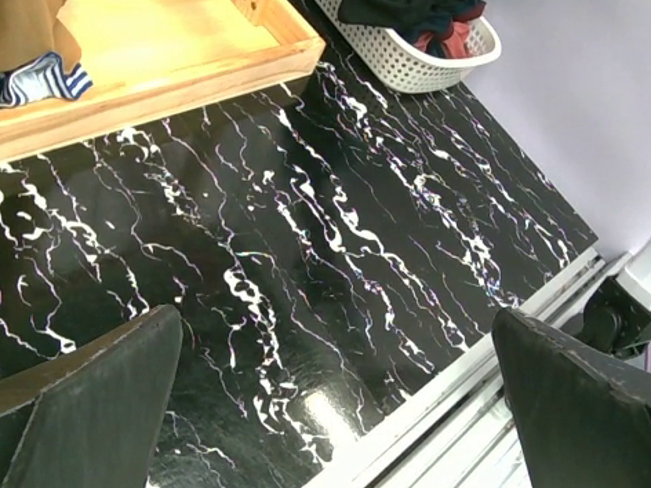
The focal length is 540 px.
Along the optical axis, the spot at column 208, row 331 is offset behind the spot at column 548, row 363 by 0.373 metres.
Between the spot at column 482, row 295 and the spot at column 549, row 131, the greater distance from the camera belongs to the spot at column 549, row 131.
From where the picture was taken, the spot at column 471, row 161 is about 0.790 metres away.
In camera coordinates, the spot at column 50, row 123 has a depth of 0.493 metres.
